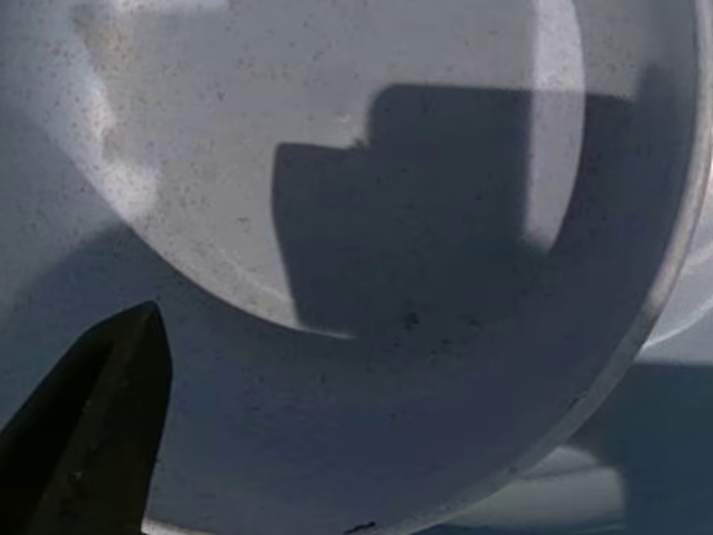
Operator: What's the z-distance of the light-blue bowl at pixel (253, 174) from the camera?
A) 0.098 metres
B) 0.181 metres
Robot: B
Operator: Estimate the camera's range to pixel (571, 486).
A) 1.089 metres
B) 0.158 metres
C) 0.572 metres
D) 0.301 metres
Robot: B
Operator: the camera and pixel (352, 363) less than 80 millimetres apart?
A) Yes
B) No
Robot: B
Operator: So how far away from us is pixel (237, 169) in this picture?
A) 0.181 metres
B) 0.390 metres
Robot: A
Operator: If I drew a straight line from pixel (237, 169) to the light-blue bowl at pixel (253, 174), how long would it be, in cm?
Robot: 0.3 centimetres
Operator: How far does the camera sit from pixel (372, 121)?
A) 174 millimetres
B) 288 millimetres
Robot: A
